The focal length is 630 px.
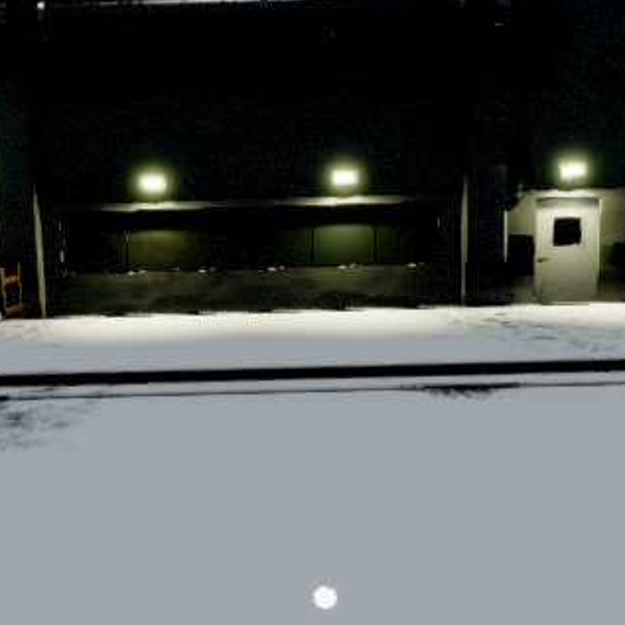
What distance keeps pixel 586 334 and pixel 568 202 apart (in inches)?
218

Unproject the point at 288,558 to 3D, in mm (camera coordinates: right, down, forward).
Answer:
(-183, 1673, 4353)

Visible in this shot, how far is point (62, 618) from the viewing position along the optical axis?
3622 millimetres

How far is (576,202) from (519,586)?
43.5 ft

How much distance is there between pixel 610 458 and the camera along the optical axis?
20.6ft

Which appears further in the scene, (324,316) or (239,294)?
(239,294)

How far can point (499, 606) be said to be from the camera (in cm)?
390

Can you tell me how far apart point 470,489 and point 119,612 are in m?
3.06

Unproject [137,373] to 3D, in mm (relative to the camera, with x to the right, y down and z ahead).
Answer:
(-2498, 858, 8683)

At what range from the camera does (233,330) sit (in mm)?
11940

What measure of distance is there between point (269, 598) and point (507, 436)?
12.3ft

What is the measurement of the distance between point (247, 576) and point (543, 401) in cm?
523

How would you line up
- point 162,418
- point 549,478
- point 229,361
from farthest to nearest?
point 229,361, point 162,418, point 549,478

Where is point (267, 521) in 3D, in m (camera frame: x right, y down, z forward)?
(-0.37, 1.60, 4.88)

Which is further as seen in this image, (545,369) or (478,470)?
(545,369)

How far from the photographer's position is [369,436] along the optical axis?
6.83 meters

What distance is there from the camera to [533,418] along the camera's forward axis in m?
7.49

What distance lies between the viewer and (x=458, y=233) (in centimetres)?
1541

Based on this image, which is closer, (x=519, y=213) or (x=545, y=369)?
(x=545, y=369)

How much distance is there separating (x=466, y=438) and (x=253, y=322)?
6.77 m

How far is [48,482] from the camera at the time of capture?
5531 mm

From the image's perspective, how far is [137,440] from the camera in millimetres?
6620

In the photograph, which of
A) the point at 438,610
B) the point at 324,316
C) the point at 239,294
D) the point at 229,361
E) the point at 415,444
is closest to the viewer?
the point at 438,610
